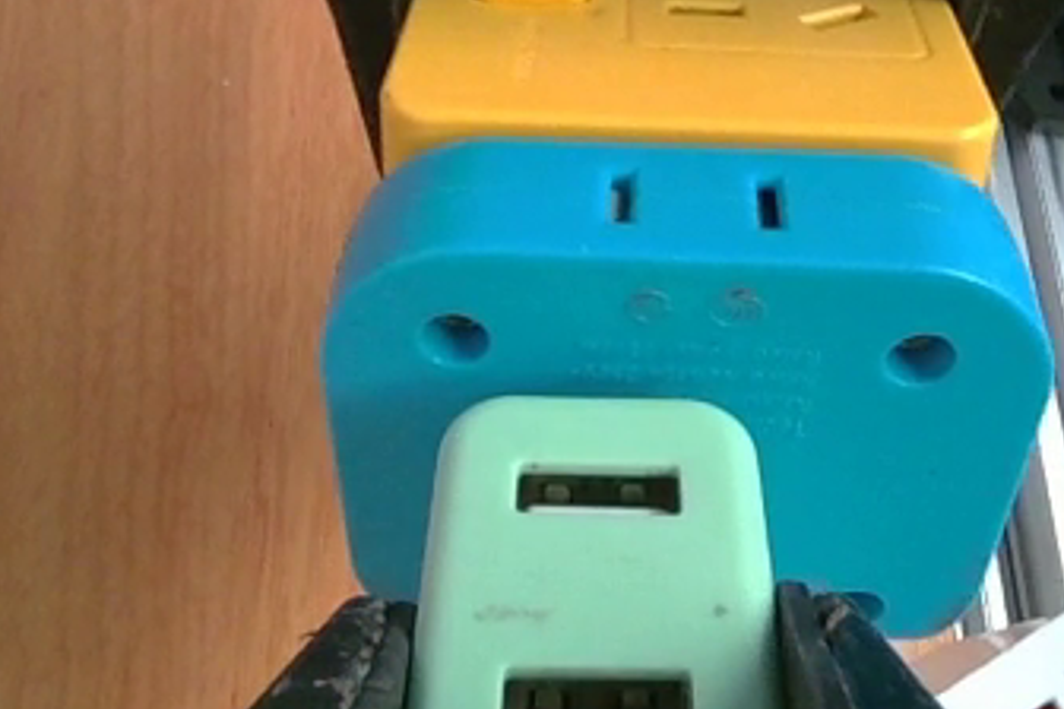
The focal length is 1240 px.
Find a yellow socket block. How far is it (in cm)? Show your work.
Position in the image: (581, 14)
Edge pixels: (405, 24), (965, 39)
Size in the image = sqrt((965 - 405)**2 + (39 - 24)**2) = 560 px
True size ~ 5.8 cm
Depth = focal length * true size / size in the image = 1240 * 5.8 / 560 = 12.8 cm
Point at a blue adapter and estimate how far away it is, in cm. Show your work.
Position in the image: (840, 299)
Edge pixels: (323, 352), (1043, 406)
Size in the image = sqrt((1043 - 323)**2 + (406 - 352)**2) = 722 px
True size ~ 6.3 cm
Depth = focal length * true size / size in the image = 1240 * 6.3 / 722 = 10.8 cm
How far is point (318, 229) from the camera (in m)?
0.320
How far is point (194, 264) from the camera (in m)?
0.308
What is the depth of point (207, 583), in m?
0.278
